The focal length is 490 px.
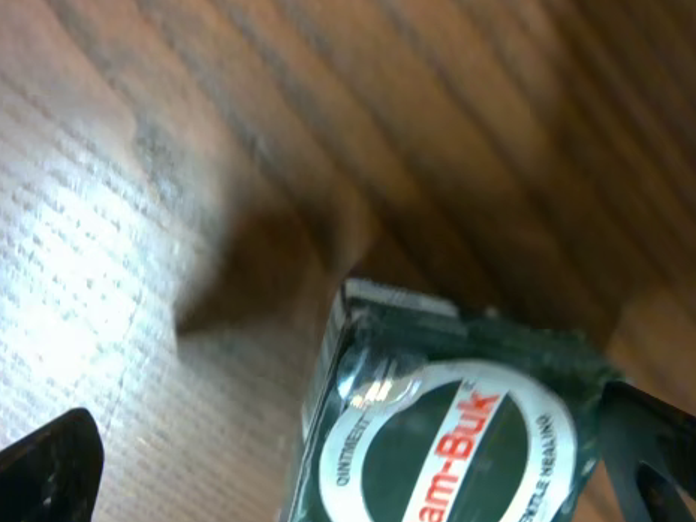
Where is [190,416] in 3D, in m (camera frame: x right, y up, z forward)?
(-0.040, -0.040, 0.123)

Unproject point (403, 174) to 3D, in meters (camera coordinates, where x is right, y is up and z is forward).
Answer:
(0.012, 0.019, 0.109)

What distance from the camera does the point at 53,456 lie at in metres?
0.077

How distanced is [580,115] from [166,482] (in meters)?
0.137

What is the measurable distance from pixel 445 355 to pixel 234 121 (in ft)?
0.214

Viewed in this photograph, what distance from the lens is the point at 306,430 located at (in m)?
0.118

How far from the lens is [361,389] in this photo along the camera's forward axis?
9.6 centimetres

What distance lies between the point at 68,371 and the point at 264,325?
1.97 inches

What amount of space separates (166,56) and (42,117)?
0.097 ft

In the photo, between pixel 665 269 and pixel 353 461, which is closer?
pixel 353 461

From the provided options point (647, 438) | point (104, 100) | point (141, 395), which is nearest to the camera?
point (647, 438)

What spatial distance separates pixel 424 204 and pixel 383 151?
0.050 feet

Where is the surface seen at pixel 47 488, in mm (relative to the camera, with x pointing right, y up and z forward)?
(-48, -36, 75)

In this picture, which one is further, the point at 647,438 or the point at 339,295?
the point at 339,295

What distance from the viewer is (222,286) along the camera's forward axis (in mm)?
113

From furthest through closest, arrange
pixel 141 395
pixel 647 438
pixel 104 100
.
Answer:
pixel 141 395 > pixel 104 100 > pixel 647 438

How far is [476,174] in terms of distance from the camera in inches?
4.36

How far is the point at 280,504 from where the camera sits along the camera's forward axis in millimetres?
133

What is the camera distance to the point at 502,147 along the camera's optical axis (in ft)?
0.359

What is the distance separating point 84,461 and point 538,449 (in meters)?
0.088

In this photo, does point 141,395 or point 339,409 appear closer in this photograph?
point 339,409

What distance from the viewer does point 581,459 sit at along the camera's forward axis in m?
0.102

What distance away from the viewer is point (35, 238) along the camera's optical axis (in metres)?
0.107
